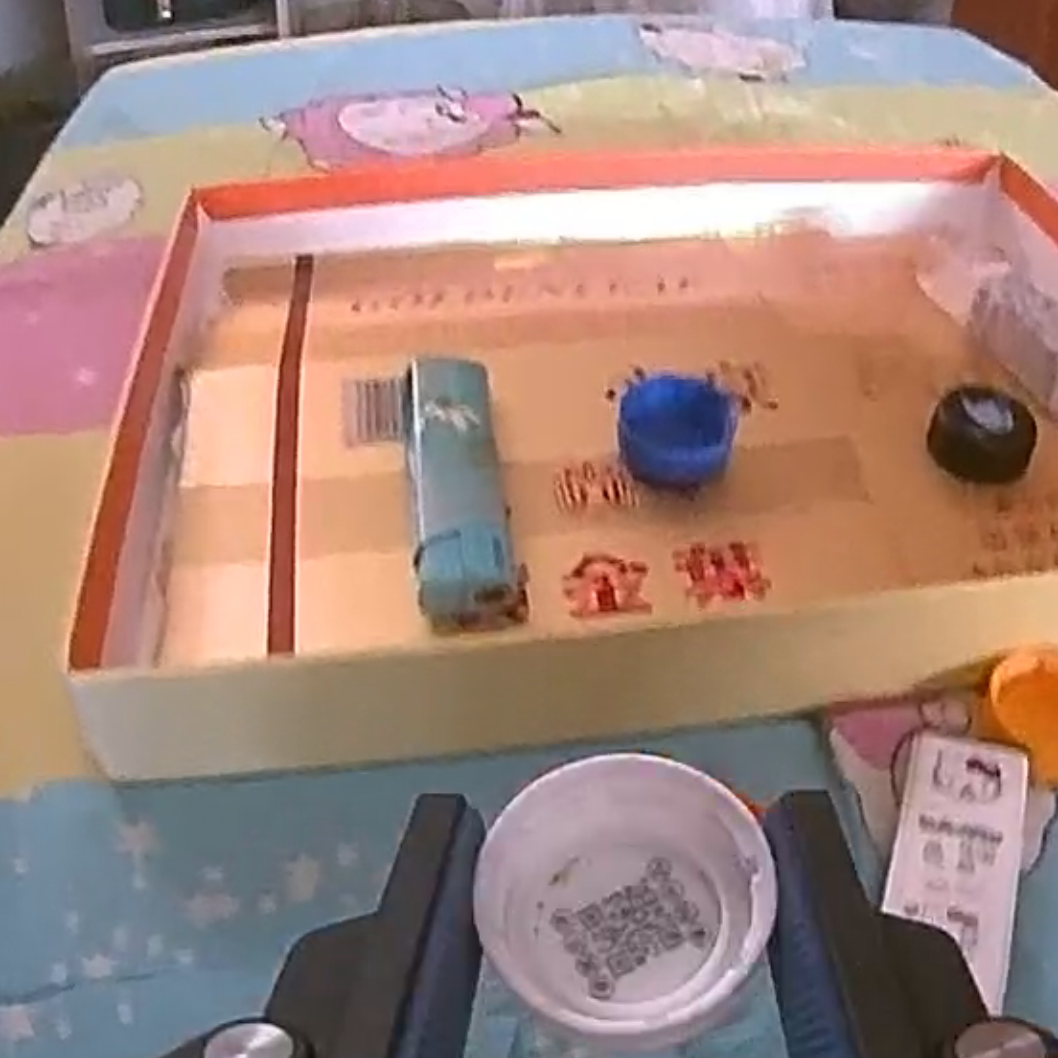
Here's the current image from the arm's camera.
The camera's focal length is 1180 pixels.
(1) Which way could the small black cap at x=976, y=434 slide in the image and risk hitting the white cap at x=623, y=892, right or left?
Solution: Left.
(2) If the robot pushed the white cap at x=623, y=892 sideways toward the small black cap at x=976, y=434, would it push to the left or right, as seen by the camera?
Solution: Right.
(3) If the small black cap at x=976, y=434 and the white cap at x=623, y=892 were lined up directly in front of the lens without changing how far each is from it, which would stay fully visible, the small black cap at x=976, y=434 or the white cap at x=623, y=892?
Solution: The white cap.
